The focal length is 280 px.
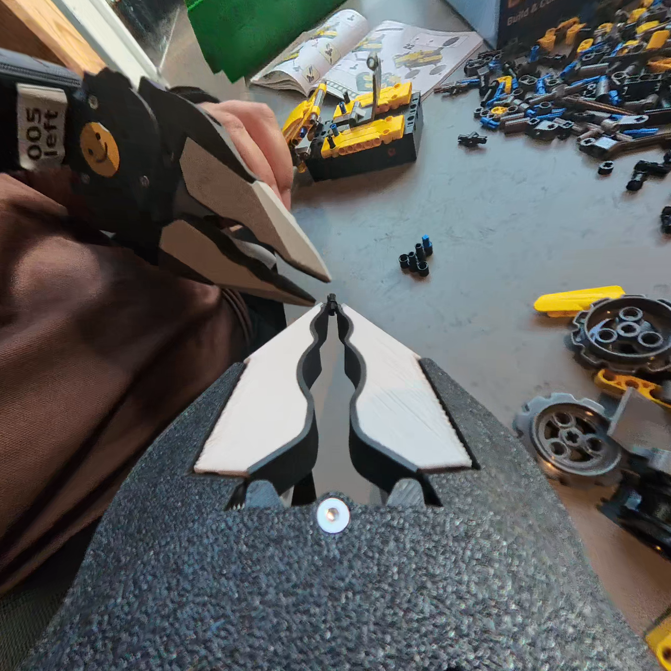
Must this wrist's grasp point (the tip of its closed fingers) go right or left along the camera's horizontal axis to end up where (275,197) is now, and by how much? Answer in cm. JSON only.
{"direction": "left", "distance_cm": 3.3}

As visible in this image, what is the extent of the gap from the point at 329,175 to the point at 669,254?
0.256 metres

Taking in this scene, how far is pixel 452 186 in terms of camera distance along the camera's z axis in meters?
0.223

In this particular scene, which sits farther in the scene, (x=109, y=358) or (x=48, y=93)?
(x=109, y=358)

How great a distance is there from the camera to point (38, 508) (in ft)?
0.654

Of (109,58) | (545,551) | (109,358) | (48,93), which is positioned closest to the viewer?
(545,551)

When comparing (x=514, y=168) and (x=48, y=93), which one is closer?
(x=48, y=93)

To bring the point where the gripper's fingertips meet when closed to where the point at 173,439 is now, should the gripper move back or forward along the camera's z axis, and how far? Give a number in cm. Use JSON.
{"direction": "back", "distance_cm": 8.3}

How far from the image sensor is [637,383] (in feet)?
0.411

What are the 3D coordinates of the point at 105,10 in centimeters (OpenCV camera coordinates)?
(-274.3, -387.1, 335.5)

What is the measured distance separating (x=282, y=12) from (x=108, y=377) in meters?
0.622

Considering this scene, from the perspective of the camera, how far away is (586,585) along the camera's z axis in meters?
0.047

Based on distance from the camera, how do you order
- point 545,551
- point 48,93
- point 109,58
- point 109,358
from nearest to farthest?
point 545,551
point 48,93
point 109,358
point 109,58

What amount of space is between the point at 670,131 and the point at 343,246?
0.217m

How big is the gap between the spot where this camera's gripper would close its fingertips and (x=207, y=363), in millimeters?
213

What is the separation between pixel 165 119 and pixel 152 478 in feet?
0.560

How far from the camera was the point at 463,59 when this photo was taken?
28.6cm

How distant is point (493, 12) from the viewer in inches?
9.91

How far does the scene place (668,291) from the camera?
14.1 centimetres

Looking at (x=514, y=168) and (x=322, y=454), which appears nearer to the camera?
(x=322, y=454)

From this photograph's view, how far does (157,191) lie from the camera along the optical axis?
6.32 inches

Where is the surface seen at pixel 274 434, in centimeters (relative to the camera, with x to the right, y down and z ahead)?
(-1.6, 2.5, 7.1)

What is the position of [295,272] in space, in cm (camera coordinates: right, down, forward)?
(-3.6, -5.6, 25.0)

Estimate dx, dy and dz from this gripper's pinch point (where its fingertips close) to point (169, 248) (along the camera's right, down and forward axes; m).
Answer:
(-0.100, -0.039, 0.019)

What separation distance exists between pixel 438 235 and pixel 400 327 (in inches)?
3.11

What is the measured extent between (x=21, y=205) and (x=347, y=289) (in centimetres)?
25.6

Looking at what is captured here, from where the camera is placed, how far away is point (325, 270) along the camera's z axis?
6.39 inches
